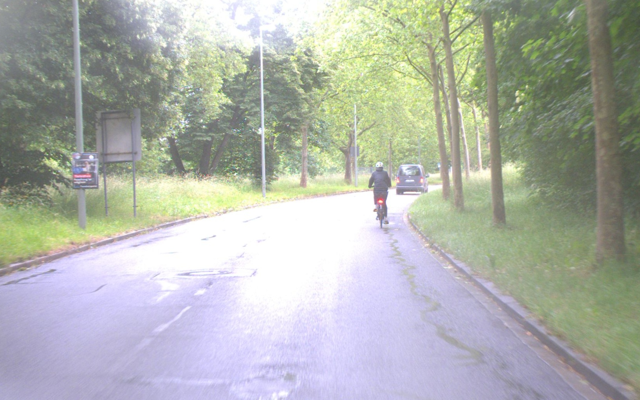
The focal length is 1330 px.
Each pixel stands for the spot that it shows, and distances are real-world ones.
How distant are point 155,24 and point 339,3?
8166mm

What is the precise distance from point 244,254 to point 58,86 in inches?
518

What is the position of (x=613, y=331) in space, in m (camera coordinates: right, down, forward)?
(2.44, 1.08, 11.01)

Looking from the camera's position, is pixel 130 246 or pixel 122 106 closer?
pixel 130 246

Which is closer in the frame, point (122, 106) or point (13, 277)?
point (13, 277)

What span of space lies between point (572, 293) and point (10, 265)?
10.4m

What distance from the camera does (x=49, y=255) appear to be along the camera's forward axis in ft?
77.7

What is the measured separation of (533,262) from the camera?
61.3 feet

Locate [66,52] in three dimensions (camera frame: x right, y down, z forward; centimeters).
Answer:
(-692, -400, 3632)

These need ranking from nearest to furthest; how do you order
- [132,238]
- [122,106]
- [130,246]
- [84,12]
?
[130,246] < [132,238] < [84,12] < [122,106]

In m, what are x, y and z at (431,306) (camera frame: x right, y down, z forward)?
(1.28, 1.21, 15.28)

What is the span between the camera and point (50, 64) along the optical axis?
36093 mm

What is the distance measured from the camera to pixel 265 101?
76.7 m

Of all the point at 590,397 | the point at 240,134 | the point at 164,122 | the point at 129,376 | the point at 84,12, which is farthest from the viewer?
the point at 240,134

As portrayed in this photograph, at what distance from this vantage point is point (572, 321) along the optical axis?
11.7 metres

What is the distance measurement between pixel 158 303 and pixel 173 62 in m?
23.7

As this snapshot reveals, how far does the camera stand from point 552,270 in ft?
58.1

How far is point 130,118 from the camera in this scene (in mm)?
38589

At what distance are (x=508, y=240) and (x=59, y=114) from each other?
22.9 metres

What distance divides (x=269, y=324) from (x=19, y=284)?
23.6 feet

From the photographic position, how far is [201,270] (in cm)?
2059

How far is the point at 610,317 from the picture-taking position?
38.2 feet

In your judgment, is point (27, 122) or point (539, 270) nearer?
point (539, 270)
